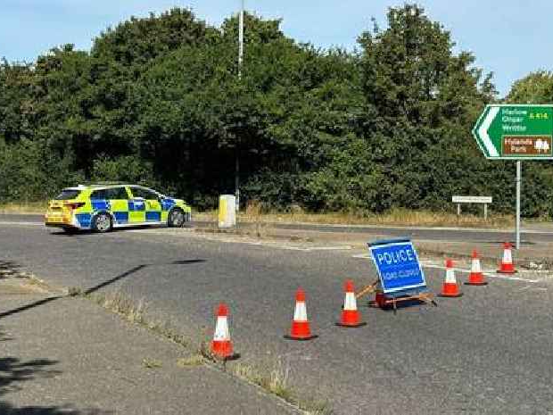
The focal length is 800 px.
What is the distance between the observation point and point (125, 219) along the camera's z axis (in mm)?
25547

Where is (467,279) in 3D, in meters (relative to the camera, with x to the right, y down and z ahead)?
(3.30, 1.25, 13.71)

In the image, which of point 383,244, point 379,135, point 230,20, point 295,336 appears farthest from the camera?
point 230,20

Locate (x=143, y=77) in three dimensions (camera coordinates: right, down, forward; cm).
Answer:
(-672, -656, 4033)

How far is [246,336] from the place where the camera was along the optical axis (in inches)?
350

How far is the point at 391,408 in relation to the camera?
5.99 m

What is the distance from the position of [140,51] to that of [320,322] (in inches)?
1440

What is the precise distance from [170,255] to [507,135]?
26.9 feet

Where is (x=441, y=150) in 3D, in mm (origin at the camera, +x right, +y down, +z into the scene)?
(6635, -2302, 32088)

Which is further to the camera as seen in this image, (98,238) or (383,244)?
(98,238)

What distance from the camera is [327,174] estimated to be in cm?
3463

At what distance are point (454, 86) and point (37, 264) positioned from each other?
25.1 m

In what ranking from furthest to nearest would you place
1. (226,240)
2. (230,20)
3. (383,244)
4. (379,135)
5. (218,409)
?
1. (230,20)
2. (379,135)
3. (226,240)
4. (383,244)
5. (218,409)

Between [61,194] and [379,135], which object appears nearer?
[61,194]

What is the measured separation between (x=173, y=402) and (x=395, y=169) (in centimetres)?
2800

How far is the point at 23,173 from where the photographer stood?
43.5m

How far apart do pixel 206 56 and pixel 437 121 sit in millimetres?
11198

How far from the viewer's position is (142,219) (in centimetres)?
2596

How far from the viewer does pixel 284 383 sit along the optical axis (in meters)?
6.50

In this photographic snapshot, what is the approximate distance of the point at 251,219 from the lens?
106 feet

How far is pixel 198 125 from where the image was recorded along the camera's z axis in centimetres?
3496

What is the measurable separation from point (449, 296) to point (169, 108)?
25684 mm

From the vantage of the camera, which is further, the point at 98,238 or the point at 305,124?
the point at 305,124
